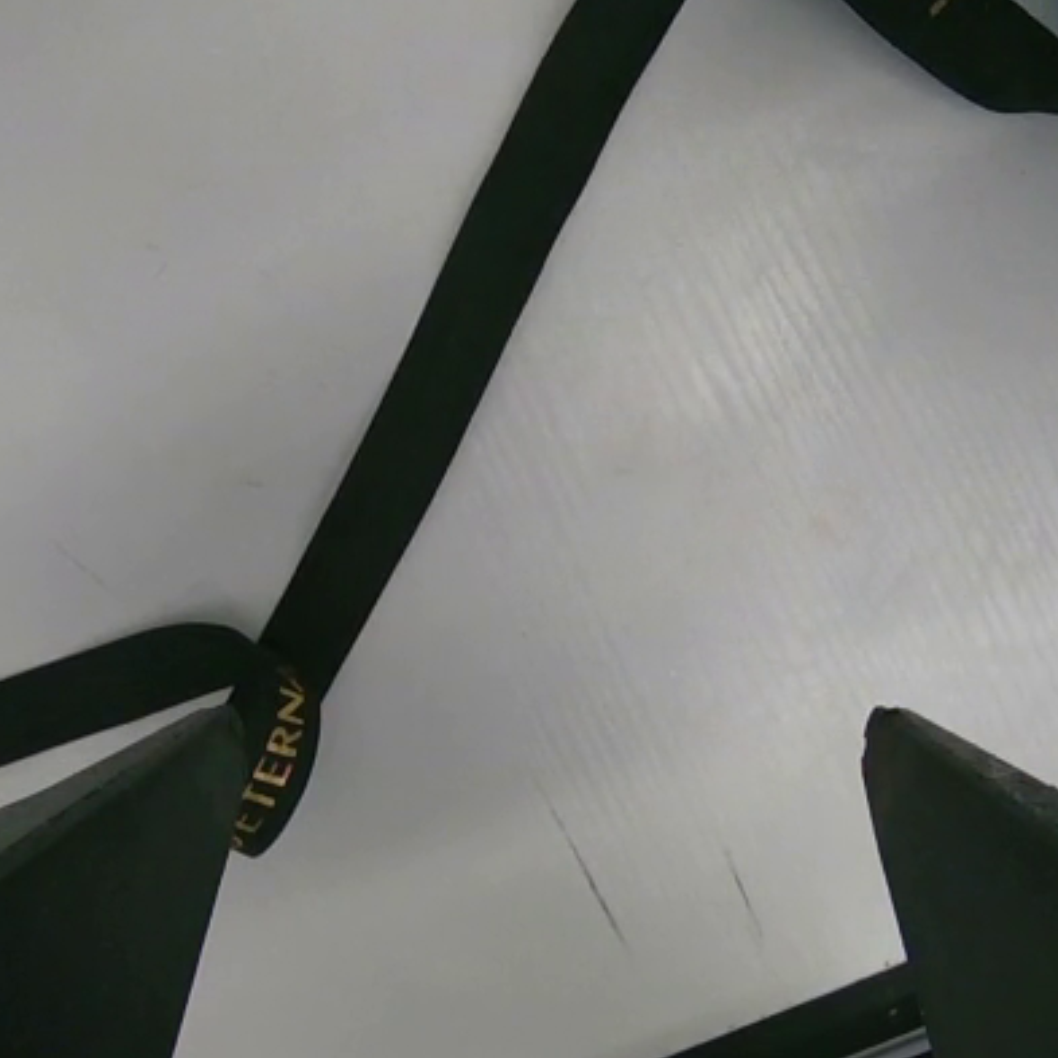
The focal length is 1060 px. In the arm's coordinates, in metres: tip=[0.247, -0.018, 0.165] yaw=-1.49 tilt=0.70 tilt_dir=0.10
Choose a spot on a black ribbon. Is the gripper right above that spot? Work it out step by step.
Black ribbon: at (922, 1)
Where the gripper would land: (565, 570)
Offset right in the picture ≈ 0.086 m
Offset up in the picture ≈ 0.142 m
Picture right, in the arm's axes = (cos(yaw), sin(yaw)) = (cos(-1.49), sin(-1.49)) = (0.081, -0.997)
Picture up, in the arm's axes = (-sin(yaw), cos(yaw)) = (0.997, 0.081)
Move = offset right × picture right + offset up × picture up = 0.086 × (0.081, -0.997) + 0.142 × (0.997, 0.081) = (0.149, -0.074) m
Goal = tip + move = (0.247, -0.018) + (0.149, -0.074) = (0.396, -0.092) m
Distance to move = √(0.149² + (-0.074)²) = 0.166 m
Lined up (within 0.02 m)? 0.166 ≥ 0.02, so no
